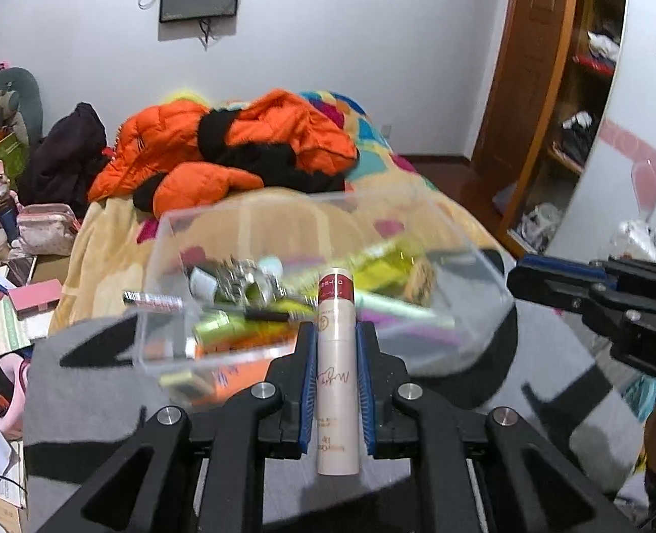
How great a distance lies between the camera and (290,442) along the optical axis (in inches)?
2.71

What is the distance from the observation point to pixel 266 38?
1.306 metres

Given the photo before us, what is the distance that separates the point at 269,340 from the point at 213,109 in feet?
2.130

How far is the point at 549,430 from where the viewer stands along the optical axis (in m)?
0.188

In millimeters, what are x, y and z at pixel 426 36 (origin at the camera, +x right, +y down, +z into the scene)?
(638, -1502, 1547)

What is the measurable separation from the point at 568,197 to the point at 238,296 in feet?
5.595

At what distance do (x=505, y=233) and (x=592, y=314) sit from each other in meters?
1.596

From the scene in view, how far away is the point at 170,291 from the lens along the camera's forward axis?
0.231 meters

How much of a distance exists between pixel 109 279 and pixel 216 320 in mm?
392

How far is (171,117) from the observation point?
614mm

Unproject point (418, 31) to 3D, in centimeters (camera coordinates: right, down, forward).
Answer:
(56.7, -150.2, 150.2)

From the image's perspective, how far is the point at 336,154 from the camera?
72.5cm

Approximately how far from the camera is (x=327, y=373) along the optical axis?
0.351 feet

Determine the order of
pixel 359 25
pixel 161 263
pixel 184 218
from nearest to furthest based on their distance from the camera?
pixel 161 263
pixel 184 218
pixel 359 25

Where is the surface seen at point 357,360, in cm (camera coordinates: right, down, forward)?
(1.1, 3.5, 11.3)

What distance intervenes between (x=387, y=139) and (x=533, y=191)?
1108 millimetres

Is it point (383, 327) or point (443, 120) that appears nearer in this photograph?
point (383, 327)

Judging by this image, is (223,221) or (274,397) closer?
(274,397)

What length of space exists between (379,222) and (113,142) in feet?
5.722

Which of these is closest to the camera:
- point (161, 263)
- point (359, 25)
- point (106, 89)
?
point (161, 263)

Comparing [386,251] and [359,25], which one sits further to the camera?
[359,25]

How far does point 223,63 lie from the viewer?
132.7 centimetres

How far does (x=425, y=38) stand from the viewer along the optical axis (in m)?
1.553
